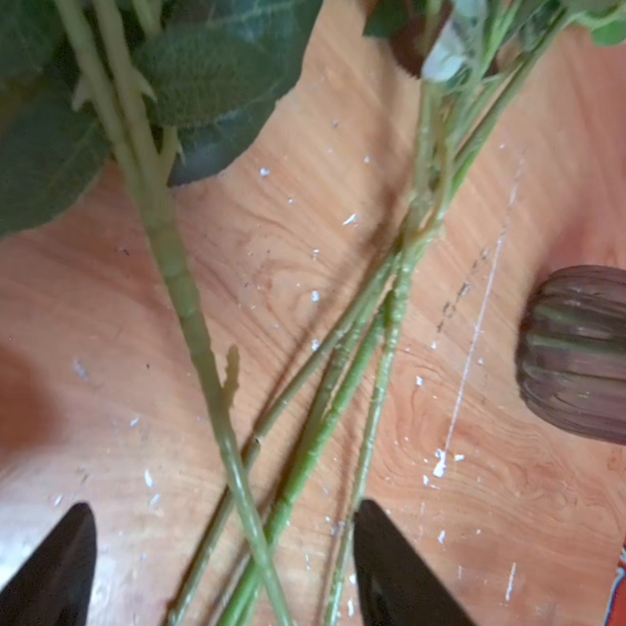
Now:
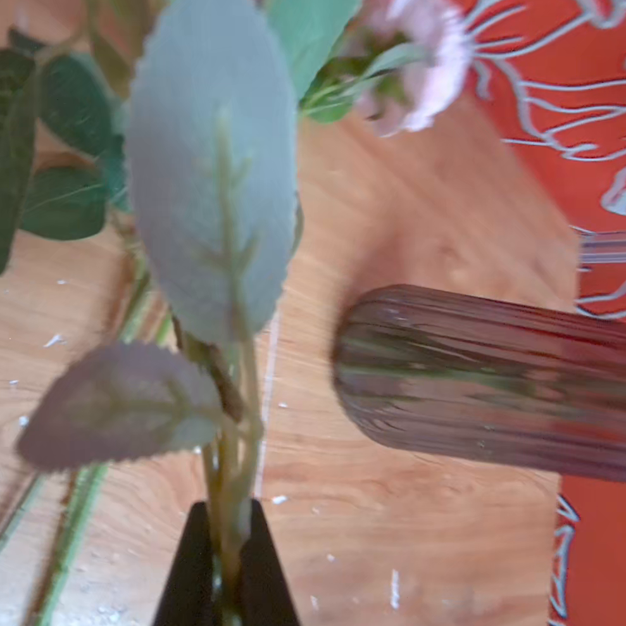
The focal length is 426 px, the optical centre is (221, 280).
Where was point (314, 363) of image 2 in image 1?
[508, 328]
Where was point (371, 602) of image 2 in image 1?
[494, 589]
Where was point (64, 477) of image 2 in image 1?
[324, 364]
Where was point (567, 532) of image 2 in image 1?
[619, 574]
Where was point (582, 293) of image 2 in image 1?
out of view
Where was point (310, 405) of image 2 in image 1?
[498, 371]
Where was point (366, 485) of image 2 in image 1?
[514, 469]
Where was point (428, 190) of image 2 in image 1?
[611, 184]
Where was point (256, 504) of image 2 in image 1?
on the gripper
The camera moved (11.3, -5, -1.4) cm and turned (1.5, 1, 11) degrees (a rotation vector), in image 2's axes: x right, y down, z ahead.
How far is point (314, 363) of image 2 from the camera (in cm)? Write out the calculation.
Same point in image 1: (508, 328)
Lens distortion: small
Corrected for the turn = (508, 328) rotated by (-1.5, -1, -11) degrees = (503, 284)
Shift in x = 503 − 314 = 189 px
Pixels from centre = 503 − 221 = 282 px
Depth = (focal length × move right − pixels from centre × move ahead) / shift = (426 × 11.3 − 282 × (-1.4)) / 189 = (4813.8 − (-394.8)) / 189 = 5208.6 / 189 = 27.6 cm
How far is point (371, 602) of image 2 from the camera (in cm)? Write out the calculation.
Same point in image 1: (494, 589)
Lens distortion: small, but non-square pixels can throw off triangulation
Estimated depth ≈ 31.2 cm
